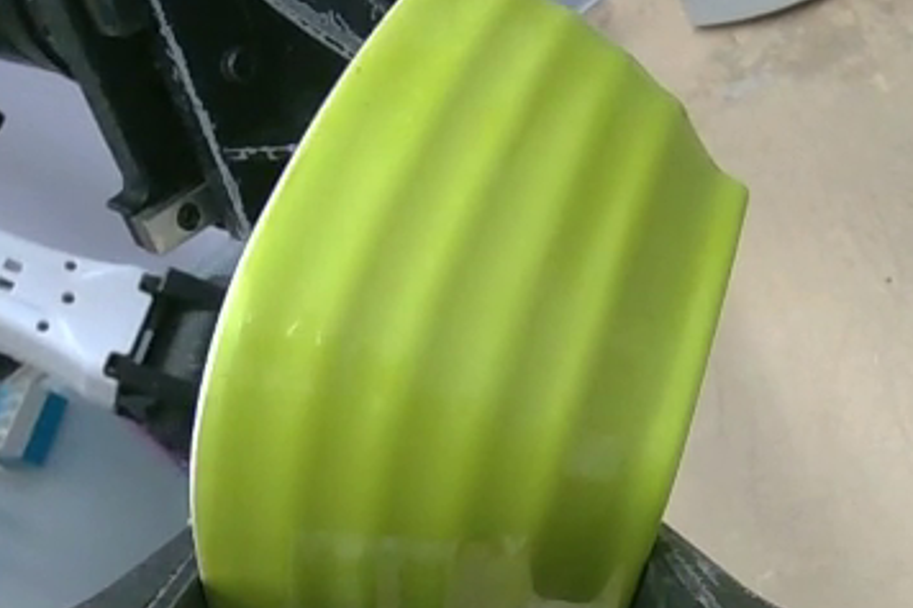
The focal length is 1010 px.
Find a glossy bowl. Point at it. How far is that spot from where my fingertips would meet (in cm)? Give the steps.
Where the fingertips would meet: pixel (434, 532), depth ≈ 14.9 cm
Glossy bowl: pixel (470, 306), depth ≈ 10.6 cm
Forward = object depth − fingertip depth = 10.6 − 14.9 = -4.3 cm
Right of the fingertips ≈ 0.4 cm
Down from the fingertips ≈ -2.9 cm
Straight-line distance = √(forward² + right² + down²) = √((-4.3)² + 0.4² + (-2.9)²) = 5.2 cm
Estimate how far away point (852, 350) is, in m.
0.418
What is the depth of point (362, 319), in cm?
10.4
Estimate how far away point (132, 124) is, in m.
0.203
